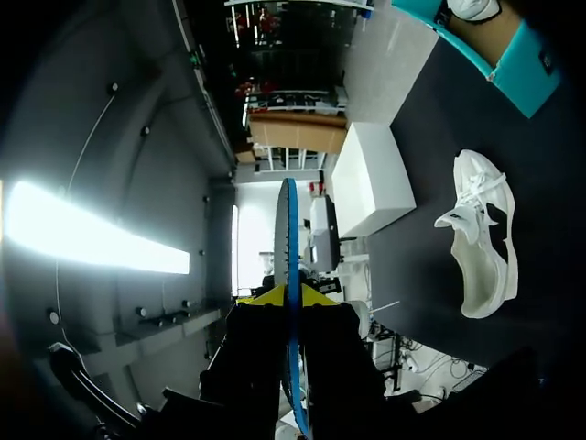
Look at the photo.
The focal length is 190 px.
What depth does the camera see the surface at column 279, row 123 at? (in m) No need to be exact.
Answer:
3.12 meters.
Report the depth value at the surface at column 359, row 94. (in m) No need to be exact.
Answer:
2.32 meters.
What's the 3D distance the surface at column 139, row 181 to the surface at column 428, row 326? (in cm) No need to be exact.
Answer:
332 centimeters.
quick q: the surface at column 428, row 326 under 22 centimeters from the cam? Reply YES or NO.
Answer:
NO.
